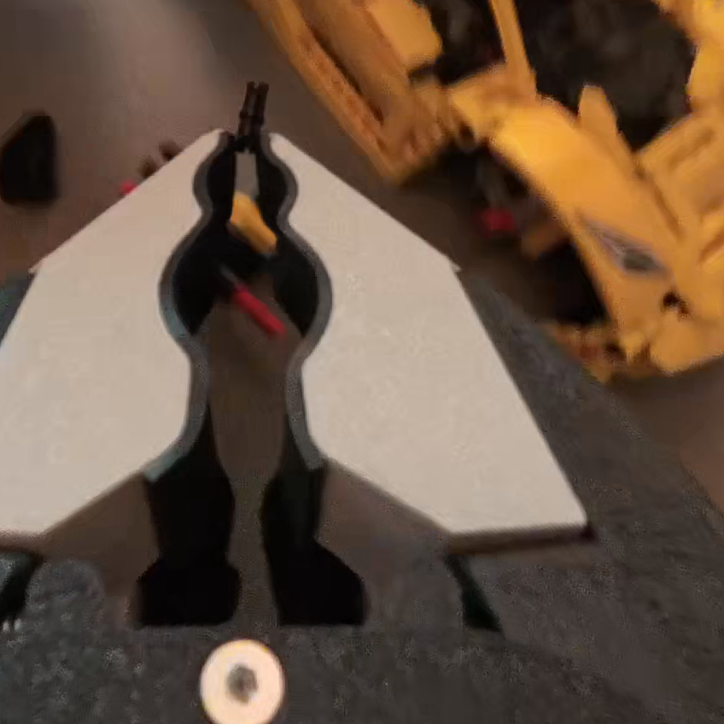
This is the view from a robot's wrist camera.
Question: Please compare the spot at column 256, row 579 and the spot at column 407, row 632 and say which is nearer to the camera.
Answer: spot at column 407, row 632

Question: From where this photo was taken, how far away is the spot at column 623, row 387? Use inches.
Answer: 8.9

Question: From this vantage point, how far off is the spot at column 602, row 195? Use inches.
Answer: 6.9

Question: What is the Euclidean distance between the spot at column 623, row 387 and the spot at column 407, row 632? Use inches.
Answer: 7.2

